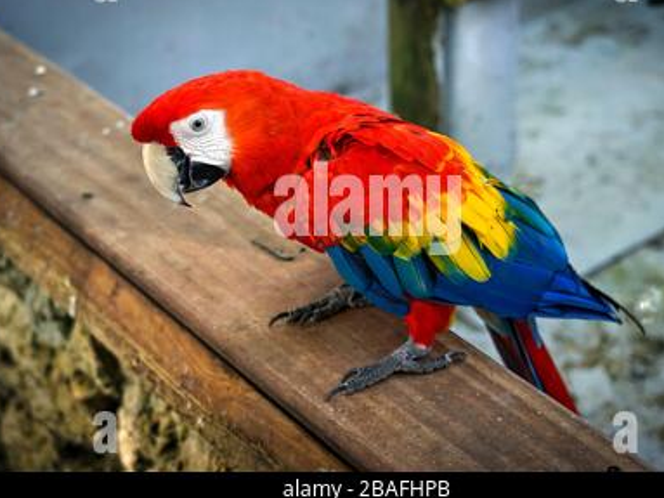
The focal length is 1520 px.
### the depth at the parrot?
Estimated at 1.135 m.

